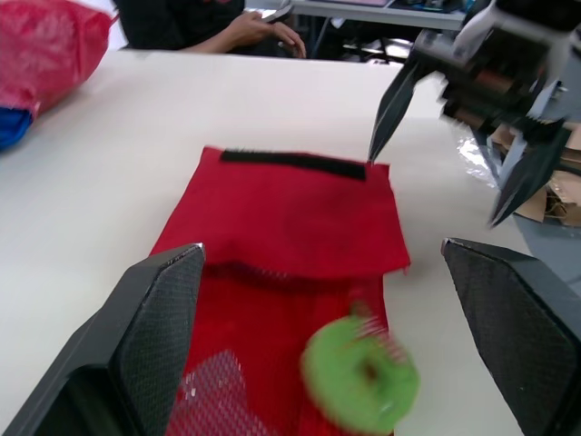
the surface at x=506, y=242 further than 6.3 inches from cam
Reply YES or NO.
YES.

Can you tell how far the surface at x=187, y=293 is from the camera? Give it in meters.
Approximately 0.09 meters.

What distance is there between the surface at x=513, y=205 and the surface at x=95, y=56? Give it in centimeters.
Approximately 56 centimeters.

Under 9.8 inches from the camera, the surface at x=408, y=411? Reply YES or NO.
YES.

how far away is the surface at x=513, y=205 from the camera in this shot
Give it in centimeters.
Approximately 21 centimeters.

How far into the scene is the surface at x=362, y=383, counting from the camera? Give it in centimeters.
Approximately 19 centimeters.

